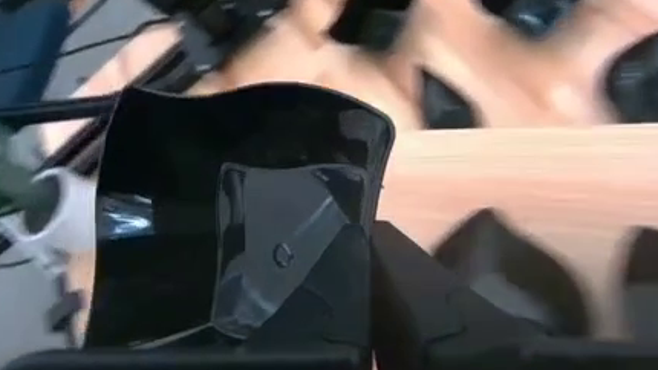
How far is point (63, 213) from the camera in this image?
1.892ft

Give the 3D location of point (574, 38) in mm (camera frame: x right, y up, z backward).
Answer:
(222, 132, -445)

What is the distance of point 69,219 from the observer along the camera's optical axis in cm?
58.4

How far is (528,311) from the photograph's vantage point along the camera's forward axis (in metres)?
0.23

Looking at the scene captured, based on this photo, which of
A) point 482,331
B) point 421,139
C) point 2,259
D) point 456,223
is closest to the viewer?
point 482,331

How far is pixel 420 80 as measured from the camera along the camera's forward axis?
48.4cm

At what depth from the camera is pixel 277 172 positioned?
129mm

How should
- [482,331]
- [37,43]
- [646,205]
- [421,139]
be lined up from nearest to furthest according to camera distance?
1. [482,331]
2. [646,205]
3. [421,139]
4. [37,43]

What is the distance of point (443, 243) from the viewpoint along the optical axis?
0.26 metres

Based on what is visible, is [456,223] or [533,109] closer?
[456,223]

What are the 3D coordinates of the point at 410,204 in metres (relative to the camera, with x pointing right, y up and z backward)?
(0.049, -0.011, -0.300)

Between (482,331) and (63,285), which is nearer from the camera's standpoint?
(482,331)

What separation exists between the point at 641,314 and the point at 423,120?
29.7cm

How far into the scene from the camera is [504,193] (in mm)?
278

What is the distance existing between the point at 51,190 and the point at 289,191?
57.2cm

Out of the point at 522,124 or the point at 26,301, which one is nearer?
the point at 522,124

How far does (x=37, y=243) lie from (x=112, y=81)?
0.27 m

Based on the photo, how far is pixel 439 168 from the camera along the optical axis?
0.982 feet

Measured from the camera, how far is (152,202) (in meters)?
0.14

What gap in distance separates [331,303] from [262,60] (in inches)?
22.85

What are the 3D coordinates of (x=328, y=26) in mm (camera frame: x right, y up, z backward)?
(-1, 176, -545)

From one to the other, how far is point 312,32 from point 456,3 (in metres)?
0.17

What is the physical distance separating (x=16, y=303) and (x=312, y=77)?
1893mm
